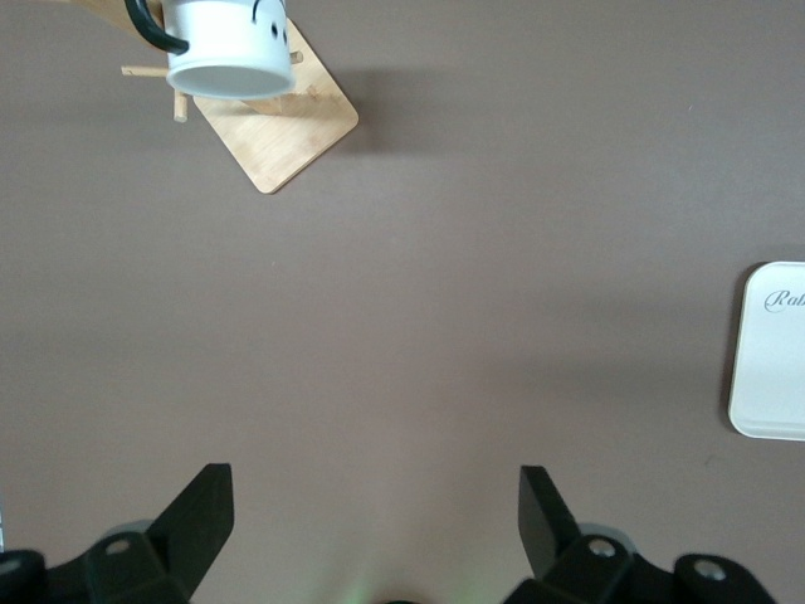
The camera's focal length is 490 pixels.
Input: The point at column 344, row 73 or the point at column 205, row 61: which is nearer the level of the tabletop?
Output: The point at column 344, row 73.
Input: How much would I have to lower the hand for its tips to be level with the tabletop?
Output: 48.1 centimetres.
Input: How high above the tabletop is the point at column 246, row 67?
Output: 27.3 centimetres.
